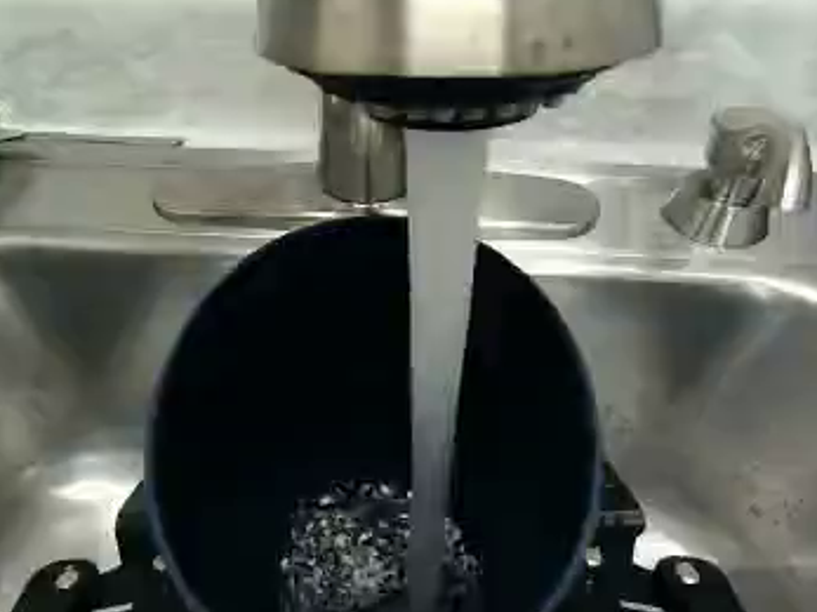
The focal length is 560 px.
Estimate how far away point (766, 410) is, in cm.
30.0
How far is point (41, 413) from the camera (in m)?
0.390
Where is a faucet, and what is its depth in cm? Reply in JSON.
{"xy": [693, 210], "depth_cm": 30.0}
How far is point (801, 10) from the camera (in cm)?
30.7
